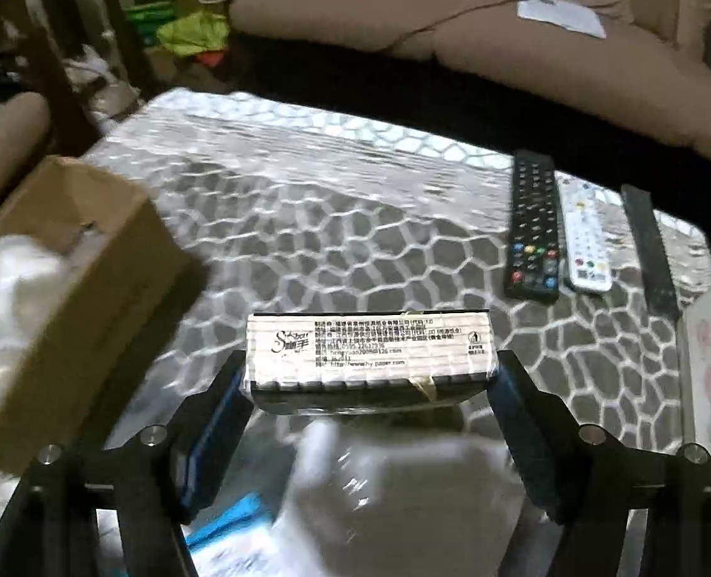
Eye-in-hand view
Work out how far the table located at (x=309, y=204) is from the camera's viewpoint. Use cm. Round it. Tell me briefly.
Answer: That's 37 cm.
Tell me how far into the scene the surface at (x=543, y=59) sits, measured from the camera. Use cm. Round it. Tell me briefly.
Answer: Estimated at 61 cm.
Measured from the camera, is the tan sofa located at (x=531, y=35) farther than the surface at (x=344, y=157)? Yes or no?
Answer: Yes.
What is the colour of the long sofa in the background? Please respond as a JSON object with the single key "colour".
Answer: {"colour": "brown"}
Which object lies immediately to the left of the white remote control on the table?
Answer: A black remote control lies immediately to the left of the white one.
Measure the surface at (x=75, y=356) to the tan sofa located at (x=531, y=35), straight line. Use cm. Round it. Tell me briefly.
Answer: ~88 cm
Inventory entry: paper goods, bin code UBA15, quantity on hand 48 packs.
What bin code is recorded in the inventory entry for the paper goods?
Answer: UBA15
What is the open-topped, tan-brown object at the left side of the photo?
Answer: A cardboard box
